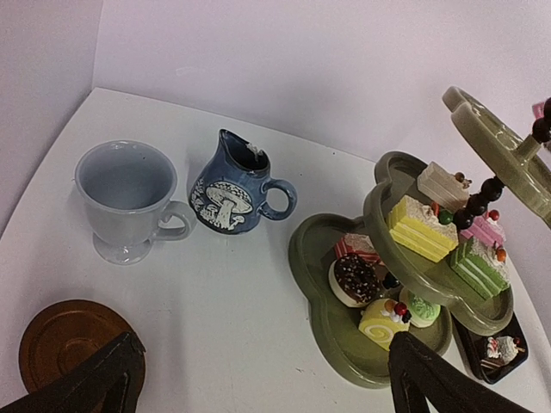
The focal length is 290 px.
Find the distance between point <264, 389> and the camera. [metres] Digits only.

0.233

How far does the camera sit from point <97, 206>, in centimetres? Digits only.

19.2

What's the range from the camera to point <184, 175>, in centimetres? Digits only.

38.5

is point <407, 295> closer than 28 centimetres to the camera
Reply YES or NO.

NO

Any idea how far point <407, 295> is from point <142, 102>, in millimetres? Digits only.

517

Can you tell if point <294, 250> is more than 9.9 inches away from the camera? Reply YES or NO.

YES

